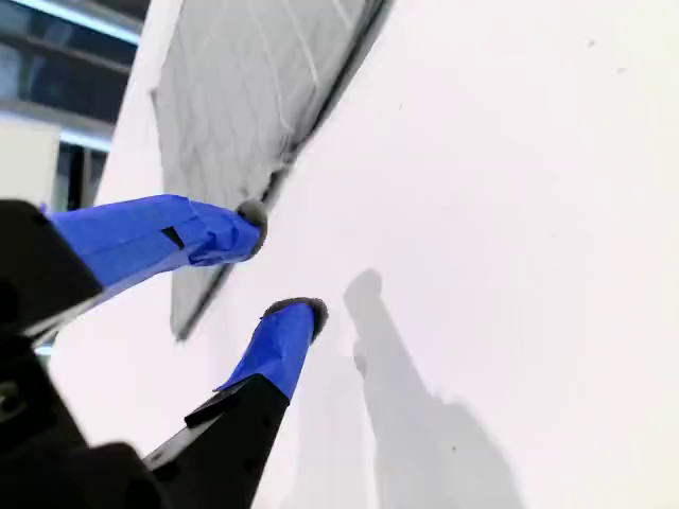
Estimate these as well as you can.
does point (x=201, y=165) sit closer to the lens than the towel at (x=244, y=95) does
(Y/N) N
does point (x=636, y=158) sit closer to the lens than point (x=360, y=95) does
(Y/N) Y
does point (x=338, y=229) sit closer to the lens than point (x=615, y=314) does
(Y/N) N
